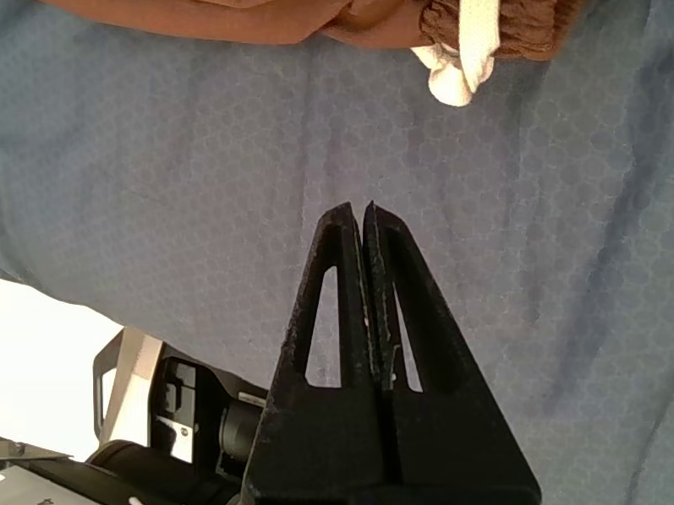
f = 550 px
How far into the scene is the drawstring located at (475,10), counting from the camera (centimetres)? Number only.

15.4

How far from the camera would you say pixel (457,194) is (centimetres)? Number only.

20.6

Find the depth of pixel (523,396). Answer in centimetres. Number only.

21.6

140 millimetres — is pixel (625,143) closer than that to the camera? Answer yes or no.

no

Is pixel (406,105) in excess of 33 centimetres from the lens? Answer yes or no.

no

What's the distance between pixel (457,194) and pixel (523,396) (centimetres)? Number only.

8.3

